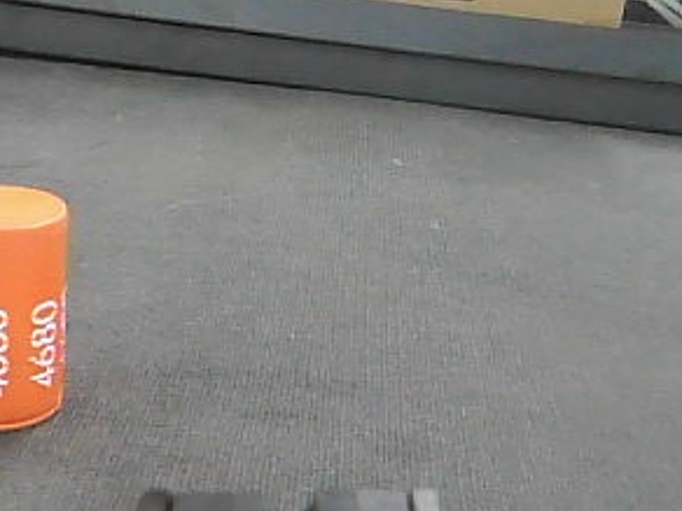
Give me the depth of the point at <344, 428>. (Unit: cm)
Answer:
44.2 cm
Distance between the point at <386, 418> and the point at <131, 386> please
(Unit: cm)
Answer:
10.0 cm
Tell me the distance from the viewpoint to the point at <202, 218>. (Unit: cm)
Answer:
63.2 cm
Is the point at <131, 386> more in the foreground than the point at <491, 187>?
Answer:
yes
